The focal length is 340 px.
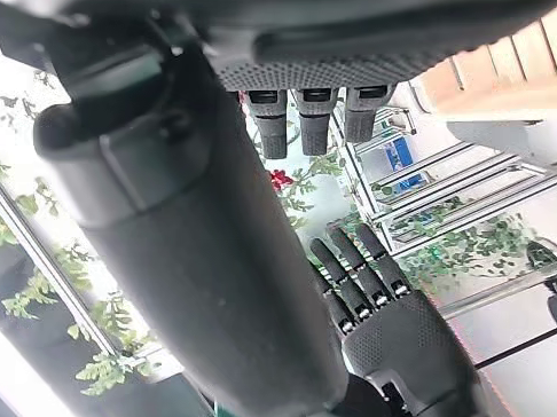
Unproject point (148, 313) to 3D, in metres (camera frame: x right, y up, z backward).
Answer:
(-0.023, -0.018, -0.062)

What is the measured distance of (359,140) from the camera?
169 mm

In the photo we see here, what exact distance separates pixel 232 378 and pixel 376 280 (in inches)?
10.71

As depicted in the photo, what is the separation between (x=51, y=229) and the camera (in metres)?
1.199

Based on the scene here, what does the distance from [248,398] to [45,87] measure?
1.315 meters

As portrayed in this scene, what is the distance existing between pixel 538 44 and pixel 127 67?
0.587 m

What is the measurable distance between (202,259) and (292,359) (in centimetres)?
3.1

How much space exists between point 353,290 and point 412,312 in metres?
0.051

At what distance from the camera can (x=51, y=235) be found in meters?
1.203

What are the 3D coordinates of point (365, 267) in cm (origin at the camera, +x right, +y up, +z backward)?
(8.1, -5.4, -33.0)

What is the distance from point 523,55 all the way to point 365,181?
25.93 inches

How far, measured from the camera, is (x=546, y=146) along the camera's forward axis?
1.775 ft

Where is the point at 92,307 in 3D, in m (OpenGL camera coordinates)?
(-0.683, -0.361, -1.278)

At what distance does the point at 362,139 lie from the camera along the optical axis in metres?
0.168

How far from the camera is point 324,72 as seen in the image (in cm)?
8.2

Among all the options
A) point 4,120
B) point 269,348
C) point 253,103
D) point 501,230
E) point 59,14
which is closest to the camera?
point 59,14

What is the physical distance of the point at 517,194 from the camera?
1.182 meters

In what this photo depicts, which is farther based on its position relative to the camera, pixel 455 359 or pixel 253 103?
pixel 455 359

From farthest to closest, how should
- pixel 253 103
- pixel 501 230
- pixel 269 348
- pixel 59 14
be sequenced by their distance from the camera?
pixel 501 230 > pixel 253 103 > pixel 269 348 > pixel 59 14

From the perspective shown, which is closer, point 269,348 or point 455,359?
point 269,348

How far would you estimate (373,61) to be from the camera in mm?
65

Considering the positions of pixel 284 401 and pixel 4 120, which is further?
pixel 4 120

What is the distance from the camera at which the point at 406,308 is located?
0.301 meters
